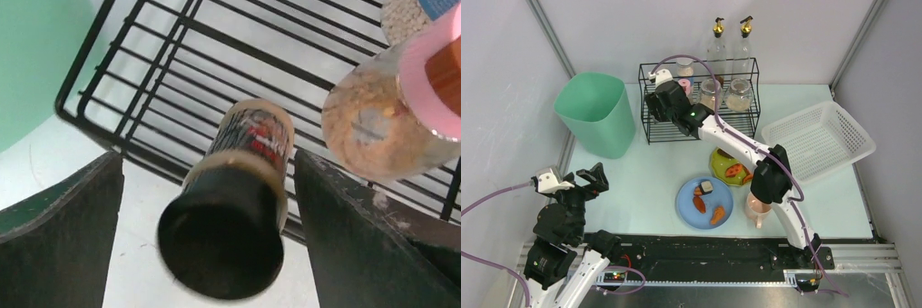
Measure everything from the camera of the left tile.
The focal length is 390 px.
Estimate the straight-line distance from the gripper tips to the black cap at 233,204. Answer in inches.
1.4 inches.
